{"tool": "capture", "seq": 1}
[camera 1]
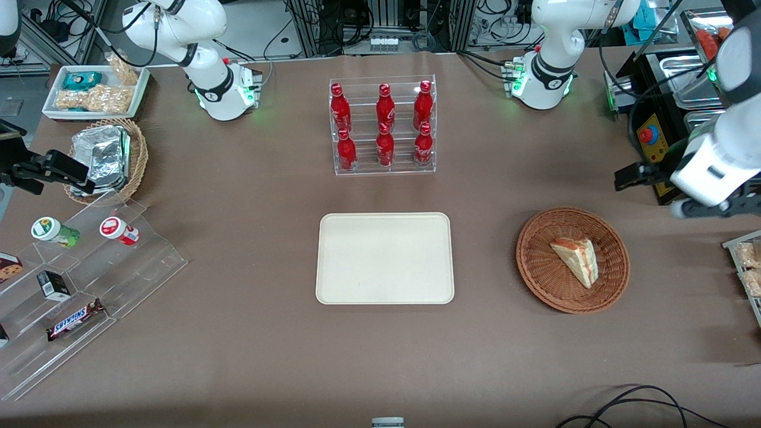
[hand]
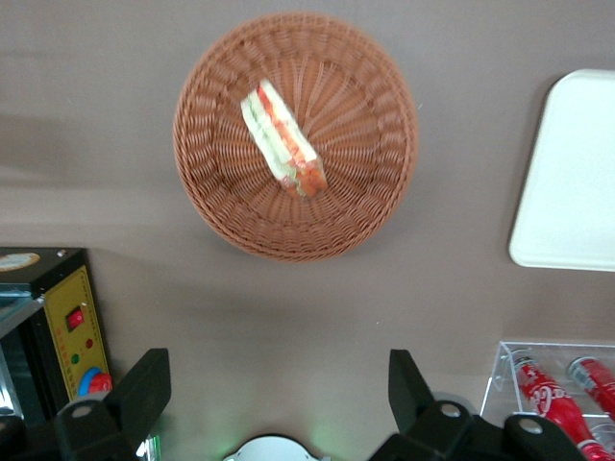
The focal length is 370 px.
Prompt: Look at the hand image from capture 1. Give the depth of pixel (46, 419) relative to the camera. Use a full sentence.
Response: Pixel (46, 419) has a depth from the camera of 0.489 m.

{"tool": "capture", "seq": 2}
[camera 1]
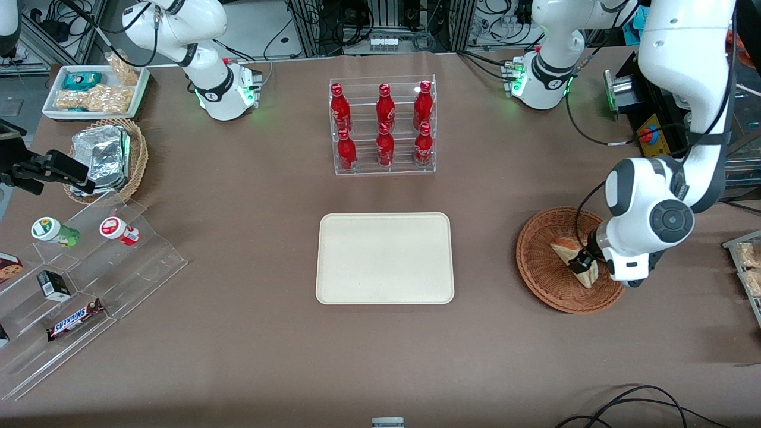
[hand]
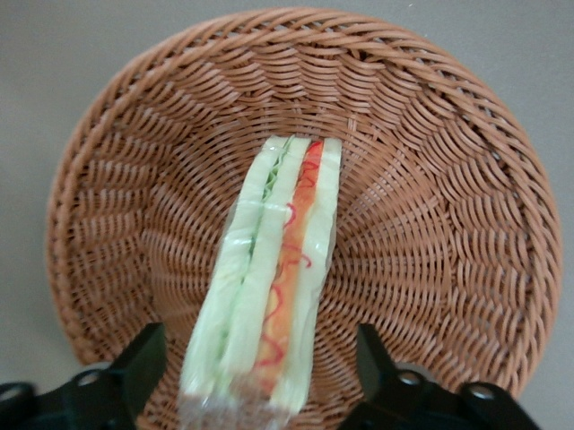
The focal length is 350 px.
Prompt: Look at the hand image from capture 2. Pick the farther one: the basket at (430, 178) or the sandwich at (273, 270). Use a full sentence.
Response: Of the basket at (430, 178) and the sandwich at (273, 270), the one farther from the camera is the basket.

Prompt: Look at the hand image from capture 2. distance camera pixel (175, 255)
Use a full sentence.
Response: The estimated depth of pixel (175, 255) from the camera is 0.248 m.

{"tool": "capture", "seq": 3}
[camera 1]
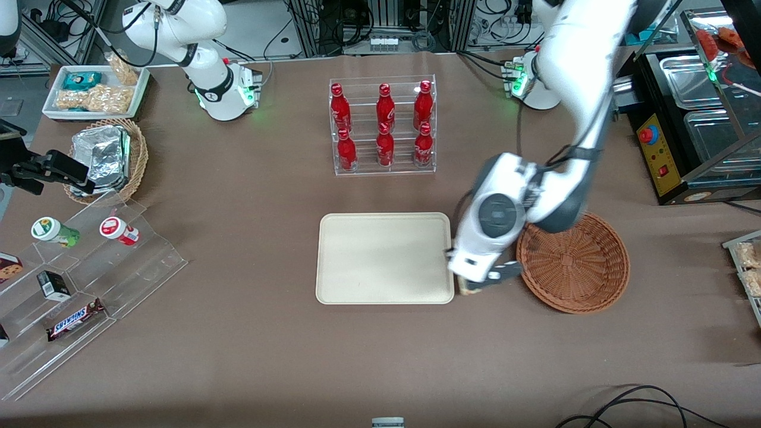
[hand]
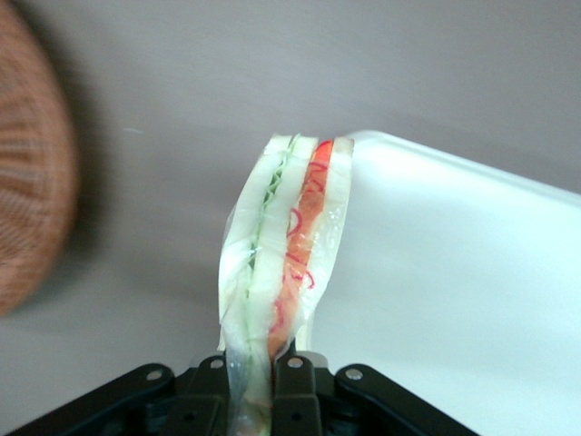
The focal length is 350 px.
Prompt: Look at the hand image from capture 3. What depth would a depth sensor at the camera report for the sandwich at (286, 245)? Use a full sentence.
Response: The camera depth at the sandwich at (286, 245) is 0.138 m.

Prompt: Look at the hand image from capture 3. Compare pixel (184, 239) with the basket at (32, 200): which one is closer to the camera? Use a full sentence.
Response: Looking at pixel (184, 239) and the basket at (32, 200), what sits nearer the lens is the basket at (32, 200).

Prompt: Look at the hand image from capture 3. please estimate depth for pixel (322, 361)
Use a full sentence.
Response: Pixel (322, 361) is at a depth of 0.129 m.

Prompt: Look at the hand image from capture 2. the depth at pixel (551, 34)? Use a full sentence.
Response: The depth of pixel (551, 34) is 0.201 m.

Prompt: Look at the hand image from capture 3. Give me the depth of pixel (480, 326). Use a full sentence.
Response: From the look of it, pixel (480, 326) is 0.293 m from the camera.

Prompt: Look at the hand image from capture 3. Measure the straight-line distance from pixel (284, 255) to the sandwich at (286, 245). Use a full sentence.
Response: The Euclidean distance from pixel (284, 255) to the sandwich at (286, 245) measures 0.004 m.

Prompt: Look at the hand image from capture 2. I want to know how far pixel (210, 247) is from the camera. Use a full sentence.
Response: The camera depth at pixel (210, 247) is 0.244 m.

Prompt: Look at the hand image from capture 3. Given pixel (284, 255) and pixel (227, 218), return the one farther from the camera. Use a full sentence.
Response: Of pixel (284, 255) and pixel (227, 218), the one sitting further away is pixel (227, 218).

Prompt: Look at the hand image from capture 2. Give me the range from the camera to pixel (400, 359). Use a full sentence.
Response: Pixel (400, 359) lies at roughly 0.243 m from the camera.

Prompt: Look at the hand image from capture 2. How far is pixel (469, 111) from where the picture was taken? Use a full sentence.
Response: The camera is separated from pixel (469, 111) by 0.171 m.

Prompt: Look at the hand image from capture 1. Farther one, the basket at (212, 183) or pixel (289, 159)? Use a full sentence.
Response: Of the basket at (212, 183) and pixel (289, 159), the more distant from the viewpoint is the basket at (212, 183).

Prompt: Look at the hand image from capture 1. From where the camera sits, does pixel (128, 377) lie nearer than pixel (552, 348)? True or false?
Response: True.

